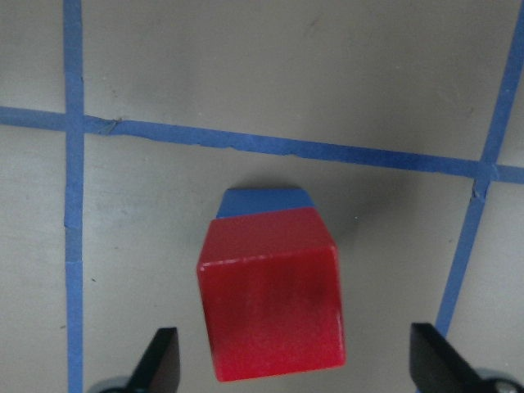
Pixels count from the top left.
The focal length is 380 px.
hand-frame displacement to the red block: Left 0.01 m, then up 0.04 m, then back 0.03 m
